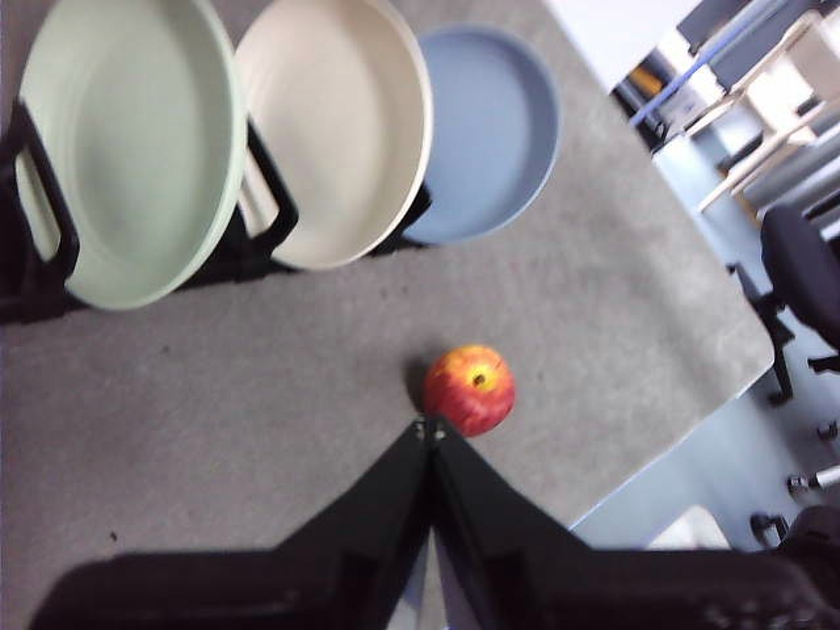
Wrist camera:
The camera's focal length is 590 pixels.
Distance the end effector must still advance to come level with the pale green plate near (133, 95)? [centimetres] -> 27 cm.
gap between jaw tips and the black plate rack near (33, 294)? [centimetres] -> 34 cm.
Give me the in-plane correction for aiming the gripper at the pale green plate near (133, 95). [centimetres] -> Left 18 cm / up 7 cm.
